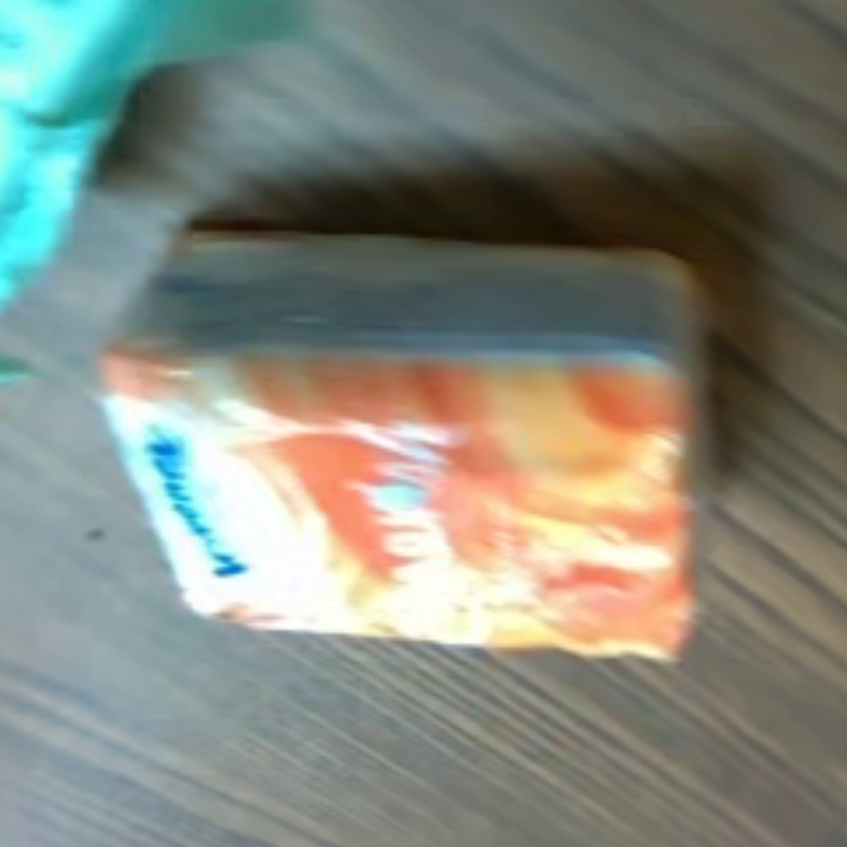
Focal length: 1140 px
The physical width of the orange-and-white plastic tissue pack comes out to 2.9 in.
